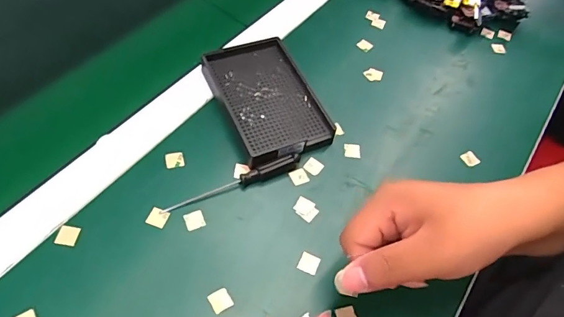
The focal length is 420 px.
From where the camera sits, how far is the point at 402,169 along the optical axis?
16.36 inches

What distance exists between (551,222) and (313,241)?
175 millimetres

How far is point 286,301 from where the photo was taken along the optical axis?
1.091 feet

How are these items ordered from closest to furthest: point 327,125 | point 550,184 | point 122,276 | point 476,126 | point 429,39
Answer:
point 550,184 → point 122,276 → point 327,125 → point 476,126 → point 429,39

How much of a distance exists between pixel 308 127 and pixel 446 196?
16.5 centimetres

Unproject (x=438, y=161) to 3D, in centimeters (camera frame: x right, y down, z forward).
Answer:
(16.0, 0.3, 42.9)

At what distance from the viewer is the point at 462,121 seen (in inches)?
18.04

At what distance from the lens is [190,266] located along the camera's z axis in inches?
13.27

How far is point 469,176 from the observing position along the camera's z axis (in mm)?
422

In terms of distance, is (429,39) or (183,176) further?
(429,39)

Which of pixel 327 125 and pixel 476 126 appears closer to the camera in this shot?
pixel 327 125

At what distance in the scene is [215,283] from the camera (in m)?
0.33

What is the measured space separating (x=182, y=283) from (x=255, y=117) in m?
0.17

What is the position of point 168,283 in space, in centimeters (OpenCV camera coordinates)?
(-8.8, 9.8, 32.8)

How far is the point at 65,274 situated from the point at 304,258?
0.19 meters

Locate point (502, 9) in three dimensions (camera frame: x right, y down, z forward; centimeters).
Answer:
(28.5, -19.3, 54.3)

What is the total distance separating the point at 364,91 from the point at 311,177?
0.13 meters

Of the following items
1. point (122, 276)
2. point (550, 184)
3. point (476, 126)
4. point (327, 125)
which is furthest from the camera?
point (476, 126)

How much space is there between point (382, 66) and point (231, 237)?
0.891 ft

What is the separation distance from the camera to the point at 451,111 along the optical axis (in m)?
0.46

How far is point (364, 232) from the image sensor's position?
284 millimetres

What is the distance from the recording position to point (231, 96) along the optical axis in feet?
1.38
